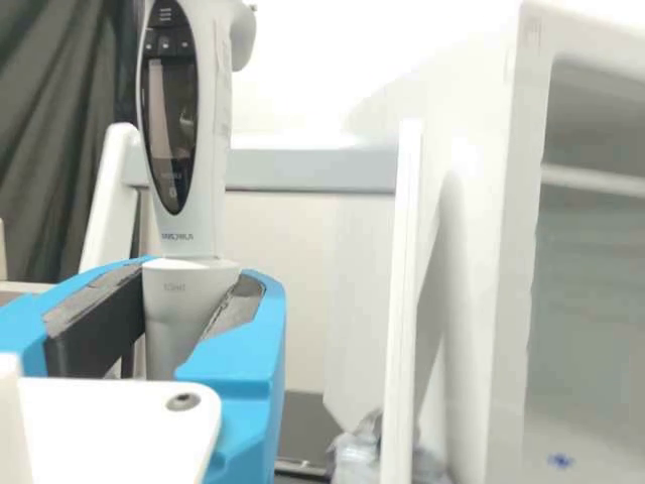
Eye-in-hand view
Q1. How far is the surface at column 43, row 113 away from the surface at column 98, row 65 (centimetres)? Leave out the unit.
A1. 20.2

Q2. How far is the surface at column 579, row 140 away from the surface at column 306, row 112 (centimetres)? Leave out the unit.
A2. 73.0

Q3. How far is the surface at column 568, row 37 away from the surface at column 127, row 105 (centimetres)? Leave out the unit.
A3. 117.9

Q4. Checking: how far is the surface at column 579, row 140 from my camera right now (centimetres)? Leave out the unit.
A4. 56.4

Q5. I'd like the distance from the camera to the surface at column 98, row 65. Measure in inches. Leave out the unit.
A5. 46.0

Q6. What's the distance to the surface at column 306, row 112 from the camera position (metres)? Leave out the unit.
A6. 1.154

